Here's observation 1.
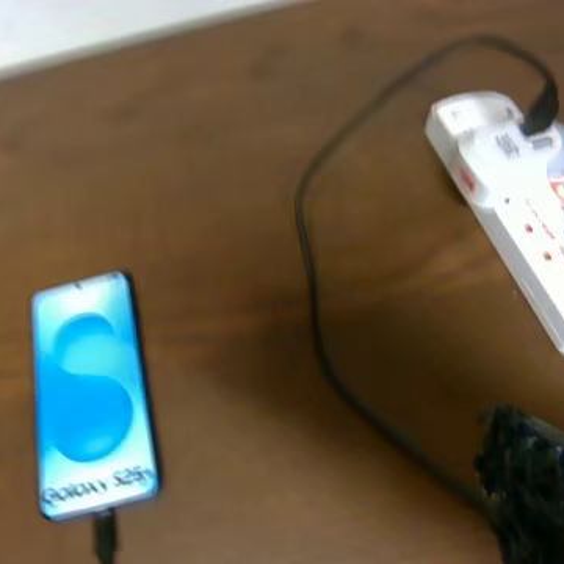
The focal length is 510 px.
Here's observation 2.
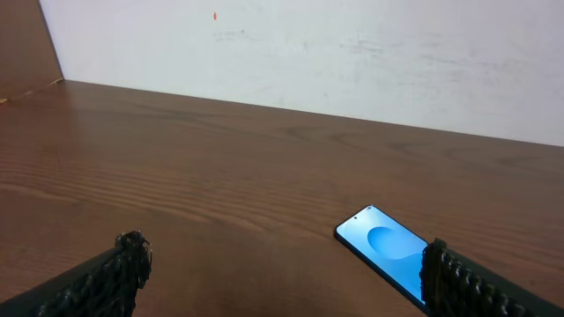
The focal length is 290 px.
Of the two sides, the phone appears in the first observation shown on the left.
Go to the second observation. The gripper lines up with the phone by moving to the right.
